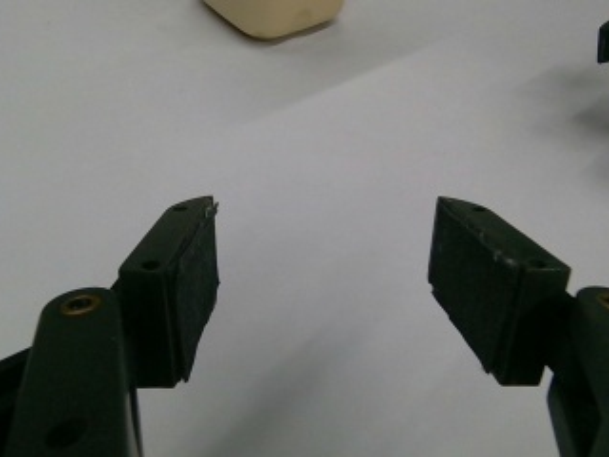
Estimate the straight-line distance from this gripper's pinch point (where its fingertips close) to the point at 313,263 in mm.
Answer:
54

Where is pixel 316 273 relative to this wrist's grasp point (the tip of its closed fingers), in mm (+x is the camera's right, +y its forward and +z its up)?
(-3, 51, -10)

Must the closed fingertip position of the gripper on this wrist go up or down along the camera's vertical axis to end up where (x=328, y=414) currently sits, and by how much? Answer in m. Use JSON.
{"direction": "down", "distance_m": 0.052}

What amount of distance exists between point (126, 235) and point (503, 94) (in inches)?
9.42

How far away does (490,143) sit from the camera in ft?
0.76

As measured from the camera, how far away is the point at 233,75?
0.23 m

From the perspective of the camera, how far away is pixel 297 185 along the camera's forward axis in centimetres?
19.1

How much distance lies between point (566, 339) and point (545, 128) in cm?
21.5

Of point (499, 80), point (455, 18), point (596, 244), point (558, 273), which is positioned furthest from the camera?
point (455, 18)

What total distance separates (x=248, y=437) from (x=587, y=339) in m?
0.10

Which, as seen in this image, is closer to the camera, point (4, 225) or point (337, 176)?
point (4, 225)

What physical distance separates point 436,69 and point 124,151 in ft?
0.66

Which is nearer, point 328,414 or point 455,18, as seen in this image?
point 328,414

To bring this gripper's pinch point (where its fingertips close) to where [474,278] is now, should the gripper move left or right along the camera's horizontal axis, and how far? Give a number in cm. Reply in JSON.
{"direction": "right", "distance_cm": 2.8}

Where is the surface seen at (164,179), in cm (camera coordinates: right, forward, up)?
(-6.2, 18.1, 2.1)

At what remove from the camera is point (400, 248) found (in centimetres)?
17.8

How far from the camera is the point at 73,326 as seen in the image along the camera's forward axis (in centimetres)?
6.5

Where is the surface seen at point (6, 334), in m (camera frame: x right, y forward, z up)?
(-0.097, 0.132, -0.034)

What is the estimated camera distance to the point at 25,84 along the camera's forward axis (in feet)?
0.67

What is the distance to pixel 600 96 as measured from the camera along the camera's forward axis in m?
0.28

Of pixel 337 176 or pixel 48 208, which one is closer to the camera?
pixel 48 208

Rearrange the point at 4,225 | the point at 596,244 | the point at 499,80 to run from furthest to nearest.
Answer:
the point at 499,80, the point at 596,244, the point at 4,225

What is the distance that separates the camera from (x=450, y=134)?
0.758 ft

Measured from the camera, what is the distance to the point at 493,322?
8.2 cm

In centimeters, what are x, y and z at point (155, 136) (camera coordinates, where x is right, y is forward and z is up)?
(-7.1, 19.6, 4.4)

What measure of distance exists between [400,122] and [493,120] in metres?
0.06

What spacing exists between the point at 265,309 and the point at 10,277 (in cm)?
9.1
